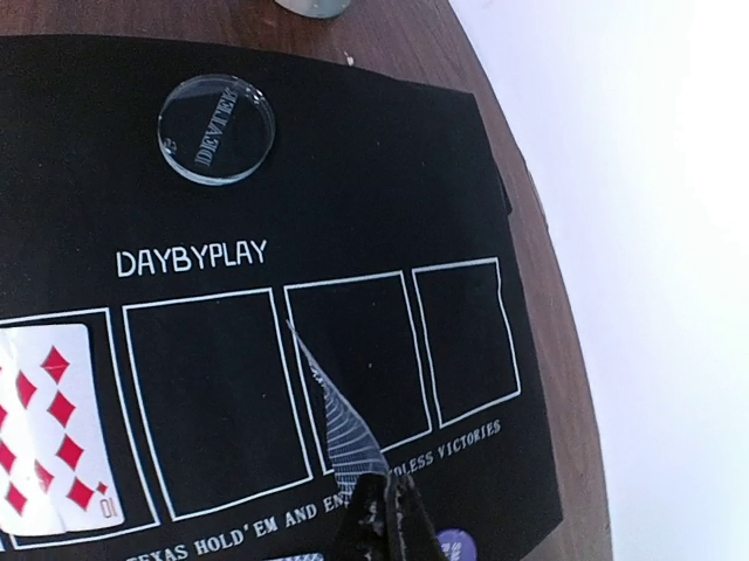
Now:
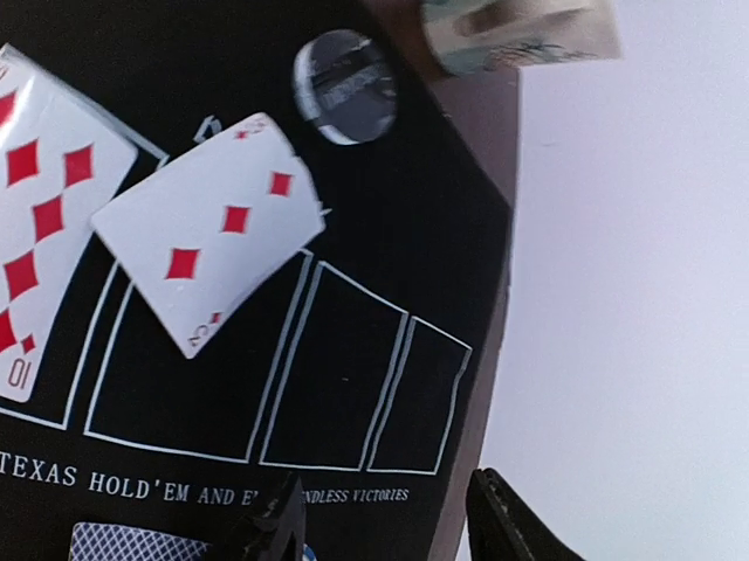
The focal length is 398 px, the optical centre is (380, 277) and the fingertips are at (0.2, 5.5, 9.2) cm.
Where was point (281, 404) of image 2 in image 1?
[315, 418]
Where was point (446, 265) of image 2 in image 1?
[421, 201]
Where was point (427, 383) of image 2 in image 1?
[464, 318]
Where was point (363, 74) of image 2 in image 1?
[221, 107]
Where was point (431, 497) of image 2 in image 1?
[527, 413]
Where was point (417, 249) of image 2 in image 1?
[378, 209]
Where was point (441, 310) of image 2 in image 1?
[439, 245]
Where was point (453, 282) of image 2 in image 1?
[438, 211]
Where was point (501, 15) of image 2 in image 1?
out of view
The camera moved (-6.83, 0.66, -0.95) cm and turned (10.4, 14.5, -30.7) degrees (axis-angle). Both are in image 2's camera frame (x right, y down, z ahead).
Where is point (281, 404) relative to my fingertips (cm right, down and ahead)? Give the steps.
In image 1: (315, 418)
Lens distortion: small
Without the rotation = (315, 418) rotated by (-10.4, -14.5, 30.7) degrees = (100, 428)
Disparity in x = 100 - 281 = -181 px
Pixels from centre = 100 - 380 = -280 px
Depth = (focal length * move right - pixels from centre * move ahead) / disparity = (398 * (-6.83) - (-280) * (-0.95)) / (-181) = (-2718.34 - 266) / (-181) = -2984.34 / (-181) = 16.5 cm
Right of the camera: about -4.3 cm
Down from the camera: about 5.6 cm
From the fingertips = (right, down, depth) - fingertips = (-4.3, 5.6, 16.5) - (0.2, 5.5, 9.2) = (-4.5, 0.1, 7.3) cm
If I closed now, would that point be between the fingertips? no
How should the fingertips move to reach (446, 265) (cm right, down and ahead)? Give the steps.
In image 1: (421, 201)
Lens distortion: small
Without the rotation = (421, 201) rotated by (-10.4, -14.5, 30.7) degrees = (338, 276)
Disparity in x = 338 - 446 = -108 px
Pixels from centre = 338 - 380 = -42 px
Depth = (focal length * move right - pixels from centre * move ahead) / disparity = (398 * (-6.83) - (-42) * (-0.95)) / (-108) = (-2718.34 - 39.9) / (-108) = -2758.24 / (-108) = 25.5 cm
Right of the camera = (x - centre x) * depth / focal length = (446 - 380) * 25.5 / 398 = 4.2 cm
Down from the camera = (y - centre y) * depth / focal length = (265 - 277) * 25.5 / 398 = -0.8 cm
From the fingertips = (right, down, depth) - fingertips = (4.2, -0.8, 25.5) - (0.2, 5.5, 9.2) = (4.0, -6.3, 16.3) cm
If I closed now, would that point be between the fingertips? no
